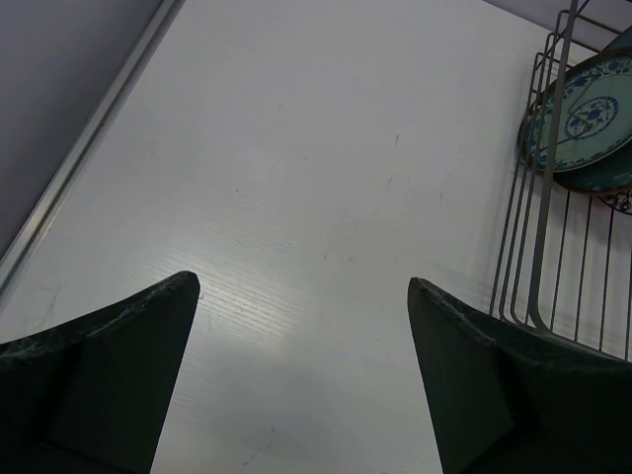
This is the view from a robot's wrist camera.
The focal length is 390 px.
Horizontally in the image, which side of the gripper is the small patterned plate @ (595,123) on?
right
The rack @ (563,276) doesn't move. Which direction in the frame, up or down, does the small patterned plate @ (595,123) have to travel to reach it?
down
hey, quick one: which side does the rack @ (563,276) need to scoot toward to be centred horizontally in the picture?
left
